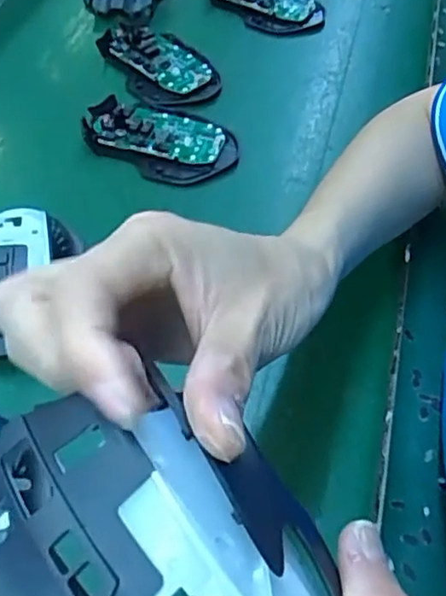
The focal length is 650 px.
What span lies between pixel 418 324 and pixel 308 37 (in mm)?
308

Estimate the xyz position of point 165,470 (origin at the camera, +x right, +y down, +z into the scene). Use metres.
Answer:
(-0.015, 0.044, 0.169)

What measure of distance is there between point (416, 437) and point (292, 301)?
6.72 inches

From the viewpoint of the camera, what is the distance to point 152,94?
51.2 centimetres

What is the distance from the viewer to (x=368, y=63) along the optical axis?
22.02 inches

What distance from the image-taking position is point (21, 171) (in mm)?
470

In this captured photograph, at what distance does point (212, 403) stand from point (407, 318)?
0.878 ft

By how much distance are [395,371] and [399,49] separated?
0.335 metres

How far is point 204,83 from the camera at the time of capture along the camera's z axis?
52.1 centimetres

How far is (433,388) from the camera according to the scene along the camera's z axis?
370 millimetres

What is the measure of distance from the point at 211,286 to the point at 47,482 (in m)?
0.076

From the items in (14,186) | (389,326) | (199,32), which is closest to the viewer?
(389,326)

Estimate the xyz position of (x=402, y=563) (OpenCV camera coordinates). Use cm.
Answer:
(8.7, 12.7, 31.5)

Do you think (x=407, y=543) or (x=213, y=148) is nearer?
(x=407, y=543)

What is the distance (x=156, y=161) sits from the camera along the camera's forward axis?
0.468 m

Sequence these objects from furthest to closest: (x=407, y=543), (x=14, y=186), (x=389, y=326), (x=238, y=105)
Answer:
(x=238, y=105), (x=14, y=186), (x=389, y=326), (x=407, y=543)

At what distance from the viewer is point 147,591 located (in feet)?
0.491

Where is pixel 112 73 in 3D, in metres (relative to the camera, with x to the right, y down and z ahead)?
(-0.094, -0.191, 0.543)

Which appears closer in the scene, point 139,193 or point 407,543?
point 407,543

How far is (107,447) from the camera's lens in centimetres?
17.2

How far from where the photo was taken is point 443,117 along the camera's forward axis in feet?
1.179

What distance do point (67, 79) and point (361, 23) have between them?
276 mm

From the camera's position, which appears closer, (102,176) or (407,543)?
(407,543)
